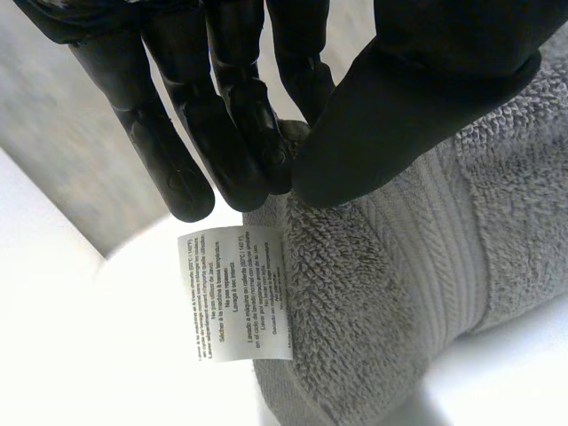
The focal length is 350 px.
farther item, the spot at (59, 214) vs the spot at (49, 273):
spot at (59, 214)
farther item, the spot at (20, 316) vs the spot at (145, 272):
spot at (145, 272)
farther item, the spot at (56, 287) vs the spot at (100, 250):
spot at (100, 250)
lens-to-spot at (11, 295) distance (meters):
0.444
